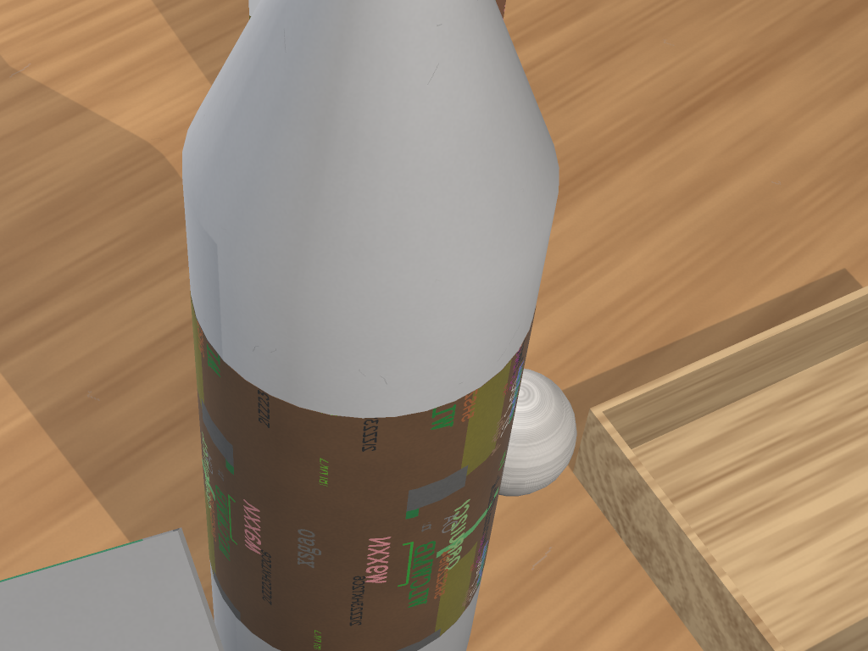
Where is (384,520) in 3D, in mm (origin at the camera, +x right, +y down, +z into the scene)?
(-11, 44, 342)

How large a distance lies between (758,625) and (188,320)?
0.214m

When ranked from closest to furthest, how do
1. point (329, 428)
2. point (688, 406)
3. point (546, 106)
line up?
point (329, 428), point (688, 406), point (546, 106)

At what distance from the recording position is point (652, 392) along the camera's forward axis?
18.48 inches

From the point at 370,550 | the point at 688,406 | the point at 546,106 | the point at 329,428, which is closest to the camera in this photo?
the point at 329,428

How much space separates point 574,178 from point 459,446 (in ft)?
0.851

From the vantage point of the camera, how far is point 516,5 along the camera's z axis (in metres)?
0.635

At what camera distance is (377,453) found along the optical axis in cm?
32.2

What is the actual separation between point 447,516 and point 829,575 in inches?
6.60

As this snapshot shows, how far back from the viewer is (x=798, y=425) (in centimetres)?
50.4

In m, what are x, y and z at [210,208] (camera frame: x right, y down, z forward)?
(-0.042, -0.022, 0.290)

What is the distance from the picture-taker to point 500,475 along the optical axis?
0.372m

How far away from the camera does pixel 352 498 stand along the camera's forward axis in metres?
0.334

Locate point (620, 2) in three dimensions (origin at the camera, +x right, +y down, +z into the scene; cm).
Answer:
(7.8, -13.6, 64.2)

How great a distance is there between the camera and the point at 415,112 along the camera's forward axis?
0.267 metres

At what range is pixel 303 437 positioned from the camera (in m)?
0.320

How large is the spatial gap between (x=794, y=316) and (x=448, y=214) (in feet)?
0.944

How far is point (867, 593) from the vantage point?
0.465 meters

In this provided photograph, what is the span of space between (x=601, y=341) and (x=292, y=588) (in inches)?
7.43

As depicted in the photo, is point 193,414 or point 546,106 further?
point 546,106

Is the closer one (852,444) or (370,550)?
(370,550)

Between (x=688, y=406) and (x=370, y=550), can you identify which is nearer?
(x=370, y=550)

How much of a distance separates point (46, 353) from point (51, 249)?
46mm
